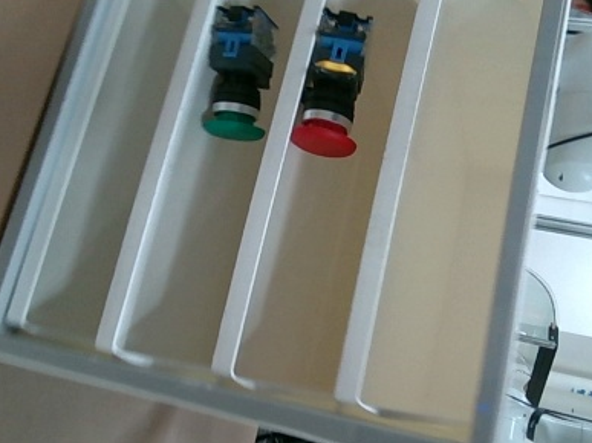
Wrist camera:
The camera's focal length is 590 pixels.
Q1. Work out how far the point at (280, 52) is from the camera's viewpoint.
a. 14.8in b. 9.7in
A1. a

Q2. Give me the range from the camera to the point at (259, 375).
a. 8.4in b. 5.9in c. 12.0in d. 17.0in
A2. c

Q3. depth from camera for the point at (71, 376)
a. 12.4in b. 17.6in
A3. a

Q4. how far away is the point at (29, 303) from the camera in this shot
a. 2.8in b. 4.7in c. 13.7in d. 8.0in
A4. c

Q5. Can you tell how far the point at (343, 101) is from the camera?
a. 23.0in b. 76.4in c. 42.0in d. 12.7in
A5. d

